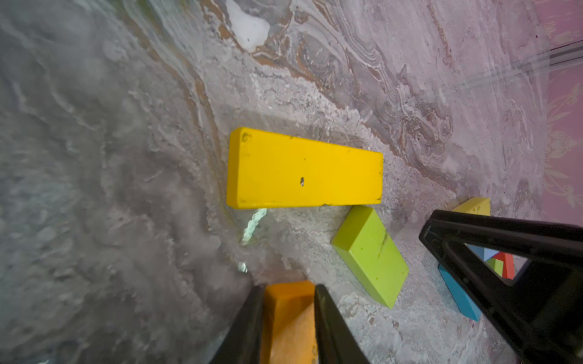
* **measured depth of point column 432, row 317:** 196 mm
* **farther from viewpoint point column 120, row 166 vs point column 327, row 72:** point column 327, row 72
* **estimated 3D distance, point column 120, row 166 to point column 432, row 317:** 266 mm
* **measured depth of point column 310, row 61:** 113 mm
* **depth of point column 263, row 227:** 99 mm
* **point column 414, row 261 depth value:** 176 mm
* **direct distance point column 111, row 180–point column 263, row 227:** 61 mm
